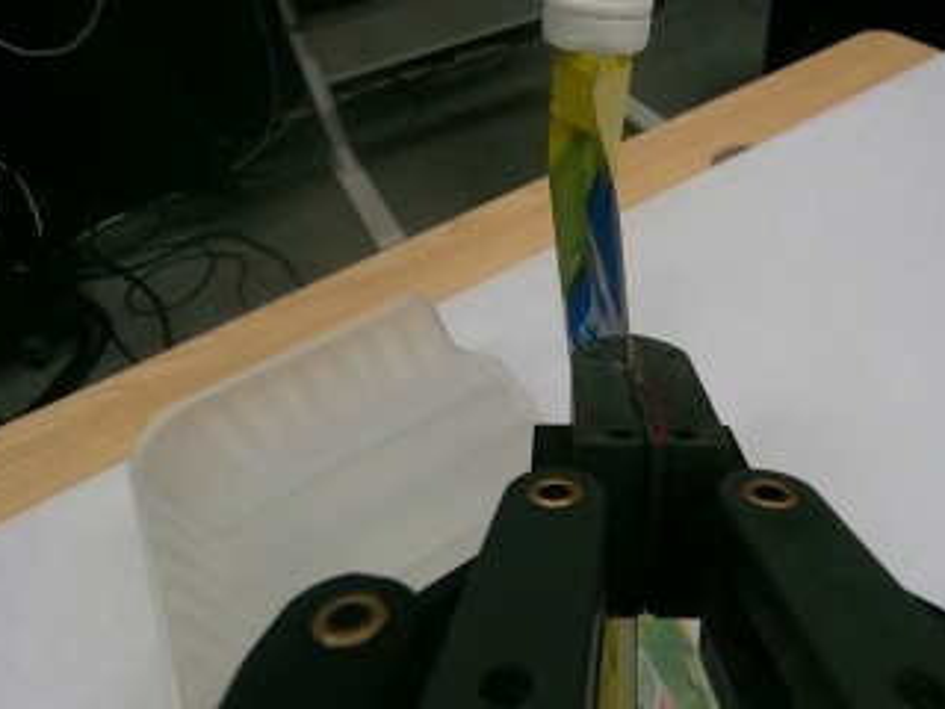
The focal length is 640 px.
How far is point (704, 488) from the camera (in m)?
0.08
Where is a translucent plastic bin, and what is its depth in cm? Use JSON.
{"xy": [323, 471], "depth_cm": 25.8}
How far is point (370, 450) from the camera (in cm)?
26.1
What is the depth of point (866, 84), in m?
0.54
